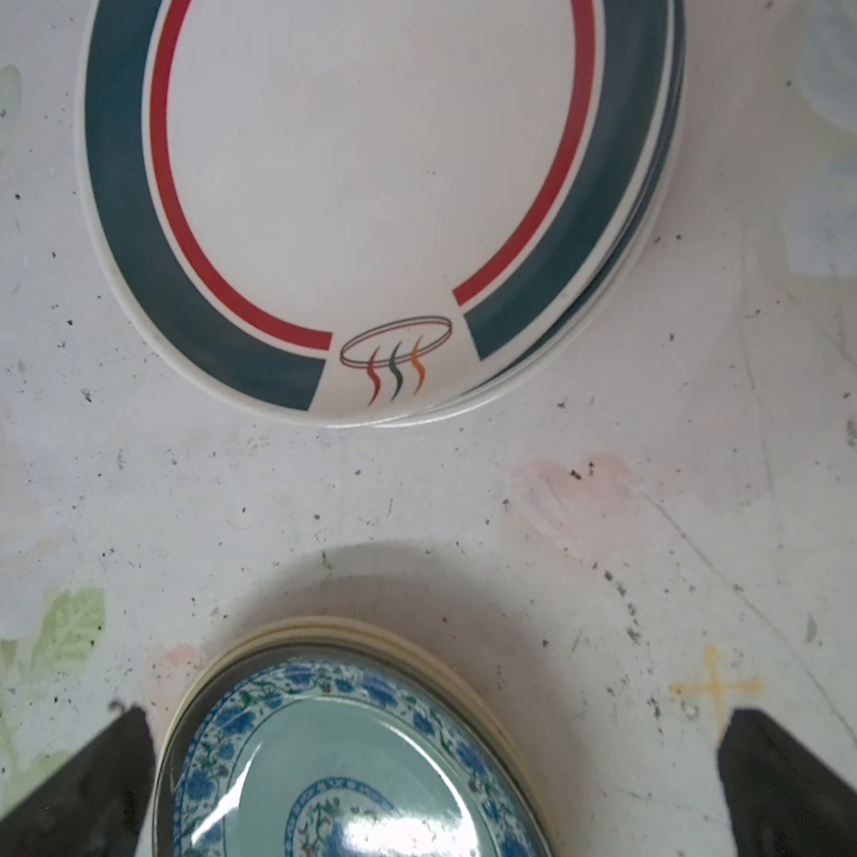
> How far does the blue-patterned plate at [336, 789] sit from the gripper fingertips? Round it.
13 cm
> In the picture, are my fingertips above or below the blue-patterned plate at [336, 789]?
above
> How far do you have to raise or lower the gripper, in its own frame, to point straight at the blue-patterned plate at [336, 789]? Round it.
down: 11 cm
